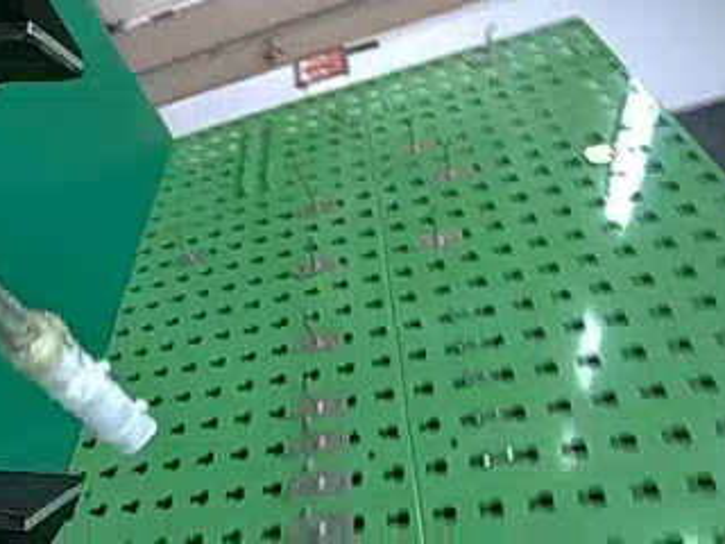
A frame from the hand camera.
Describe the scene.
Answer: A large green perforated panel fills most of the view, with metal hooks and brackets mounted in columns and bright light reflecting on its right side. A white cylindrical piece on a rod reaches in from the left, where there is a darker green surface and black parts at the edge. A small red and white label and a brown surface are visible beyond the top of the panel.
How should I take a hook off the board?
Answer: Lift it gently, then pull outward.
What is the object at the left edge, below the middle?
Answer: It is a rod-like tool with a white, ribbed cylindrical end and a yellowish band.
Next, the distance between the point located at 44,341 and the point at 39,123.
Answer: 63.5 centimeters
